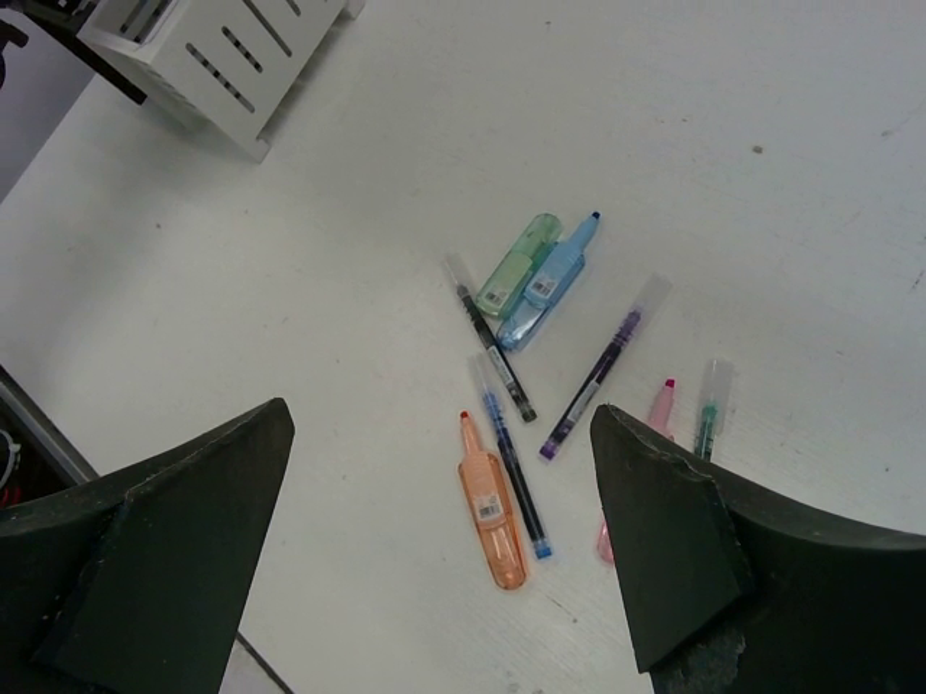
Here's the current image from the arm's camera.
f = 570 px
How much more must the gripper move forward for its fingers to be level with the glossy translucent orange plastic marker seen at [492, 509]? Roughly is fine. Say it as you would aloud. seven centimetres
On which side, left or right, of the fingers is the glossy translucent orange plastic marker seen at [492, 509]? right
